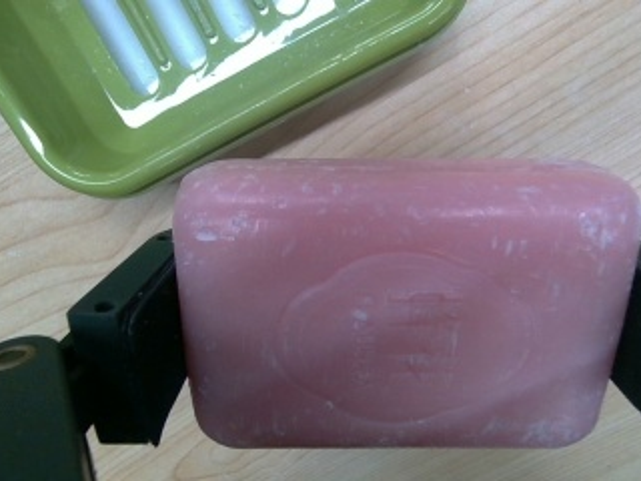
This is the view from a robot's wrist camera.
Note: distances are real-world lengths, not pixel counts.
Going straight from point (x=229, y=379) to point (x=131, y=161) covers eight centimetres.
The distance from the camera to point (x=419, y=459) comes out to nineteen centimetres.
The distance between the lens and point (x=351, y=421) is eight centimetres.
For point (x=131, y=161) versus point (x=163, y=359), the deeper object is point (x=131, y=161).
Seen from the camera, point (x=229, y=379) lies at a depth of eight centimetres.
Along the camera's viewing axis, point (x=431, y=177) is seven centimetres out.
